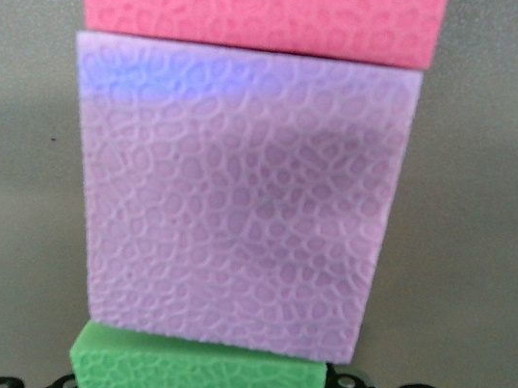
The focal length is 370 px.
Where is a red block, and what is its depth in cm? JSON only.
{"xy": [270, 13], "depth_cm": 6.1}
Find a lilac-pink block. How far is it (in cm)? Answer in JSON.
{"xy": [240, 210], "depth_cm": 7.2}
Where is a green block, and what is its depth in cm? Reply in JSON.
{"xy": [196, 378], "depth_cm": 8.9}
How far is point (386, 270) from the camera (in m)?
0.137
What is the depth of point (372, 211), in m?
0.070
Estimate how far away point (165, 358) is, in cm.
8.8
